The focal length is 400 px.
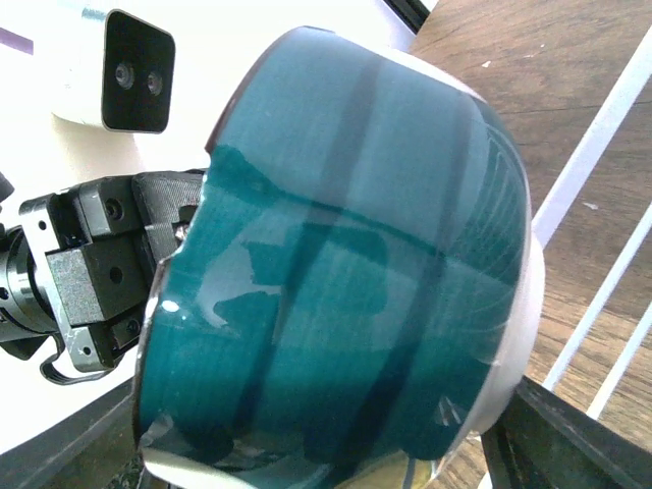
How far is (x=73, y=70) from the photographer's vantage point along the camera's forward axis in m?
0.141

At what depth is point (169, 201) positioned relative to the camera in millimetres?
146

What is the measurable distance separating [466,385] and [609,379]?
0.179m

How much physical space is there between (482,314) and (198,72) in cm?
59.8

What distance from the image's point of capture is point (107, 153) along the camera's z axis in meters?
0.167

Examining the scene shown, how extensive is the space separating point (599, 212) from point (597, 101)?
0.097 meters

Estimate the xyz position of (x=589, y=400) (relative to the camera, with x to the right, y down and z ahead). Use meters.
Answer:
(0.132, 0.078, 0.195)

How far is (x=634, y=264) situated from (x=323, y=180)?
0.740ft

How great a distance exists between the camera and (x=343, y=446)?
2.50 inches

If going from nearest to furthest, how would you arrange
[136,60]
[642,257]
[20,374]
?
1. [136,60]
2. [642,257]
3. [20,374]

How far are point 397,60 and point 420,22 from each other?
2.290 ft

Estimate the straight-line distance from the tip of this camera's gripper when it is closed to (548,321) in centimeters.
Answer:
18.8

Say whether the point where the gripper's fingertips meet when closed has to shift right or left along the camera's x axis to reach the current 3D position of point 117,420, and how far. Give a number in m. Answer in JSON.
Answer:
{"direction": "left", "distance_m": 0.037}

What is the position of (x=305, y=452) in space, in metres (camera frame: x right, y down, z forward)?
(-0.003, 0.034, 0.064)

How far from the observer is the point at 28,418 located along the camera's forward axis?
22.93 inches

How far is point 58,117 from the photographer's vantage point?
15.0 centimetres

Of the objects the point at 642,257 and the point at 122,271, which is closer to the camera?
the point at 122,271

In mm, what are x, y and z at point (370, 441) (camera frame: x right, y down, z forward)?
(7, 32, 64)

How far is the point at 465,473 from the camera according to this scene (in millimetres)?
225

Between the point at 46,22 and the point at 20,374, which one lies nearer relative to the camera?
the point at 46,22

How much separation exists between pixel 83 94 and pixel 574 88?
0.330 m

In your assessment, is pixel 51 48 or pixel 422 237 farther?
pixel 51 48

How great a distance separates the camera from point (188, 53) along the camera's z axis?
553 millimetres

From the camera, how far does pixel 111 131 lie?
16.7 centimetres

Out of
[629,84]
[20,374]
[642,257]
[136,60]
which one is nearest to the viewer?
[629,84]

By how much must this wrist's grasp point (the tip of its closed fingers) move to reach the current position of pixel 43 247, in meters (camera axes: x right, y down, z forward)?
(-0.096, -0.034, 0.037)

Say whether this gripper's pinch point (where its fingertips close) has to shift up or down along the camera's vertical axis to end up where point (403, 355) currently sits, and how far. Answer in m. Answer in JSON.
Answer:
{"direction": "up", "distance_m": 0.018}
